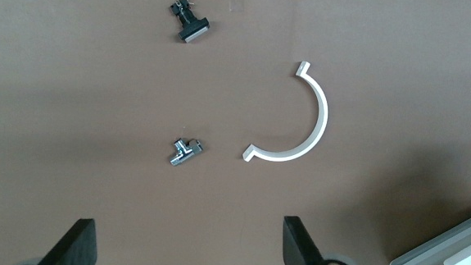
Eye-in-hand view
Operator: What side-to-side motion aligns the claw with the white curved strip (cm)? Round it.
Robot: Right 11 cm
